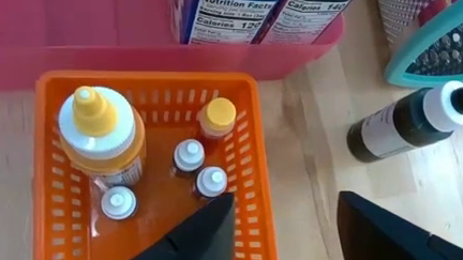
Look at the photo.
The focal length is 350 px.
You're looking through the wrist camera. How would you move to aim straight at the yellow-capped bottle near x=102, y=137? 7.0 cm to the left, 1.4 cm up
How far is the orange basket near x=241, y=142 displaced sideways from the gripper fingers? 2.2 cm to the left
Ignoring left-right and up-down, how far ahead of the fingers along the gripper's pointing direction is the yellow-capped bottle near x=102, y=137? about 2.9 cm
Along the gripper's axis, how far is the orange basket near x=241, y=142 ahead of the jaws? about 10.3 cm
